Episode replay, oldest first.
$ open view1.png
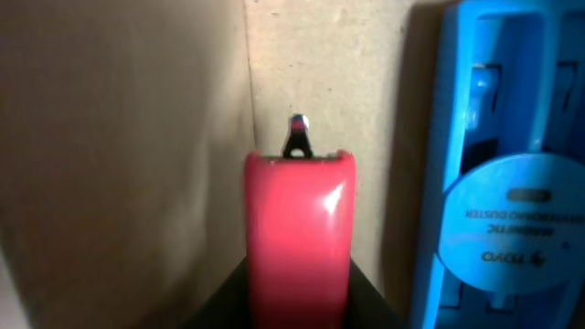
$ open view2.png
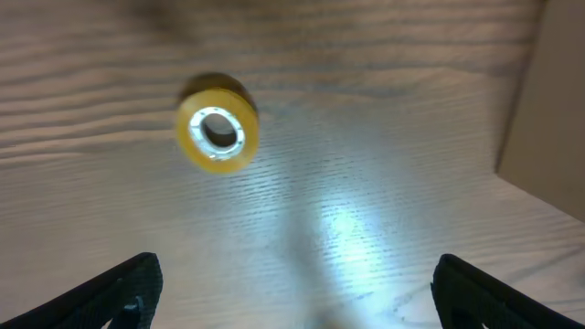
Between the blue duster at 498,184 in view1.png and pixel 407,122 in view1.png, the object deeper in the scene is pixel 407,122 in view1.png.
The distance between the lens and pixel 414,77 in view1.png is 0.113 m.
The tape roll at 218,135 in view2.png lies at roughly 0.213 m from the camera.
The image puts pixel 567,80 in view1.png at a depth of 0.092 m.
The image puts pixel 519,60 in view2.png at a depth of 0.214 m.
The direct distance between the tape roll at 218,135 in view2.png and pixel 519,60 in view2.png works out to 0.226 m.
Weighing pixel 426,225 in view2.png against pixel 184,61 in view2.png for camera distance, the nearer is pixel 184,61 in view2.png.
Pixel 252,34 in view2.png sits 0.191 m from the camera.
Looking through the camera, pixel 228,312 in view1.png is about 0.063 m away.
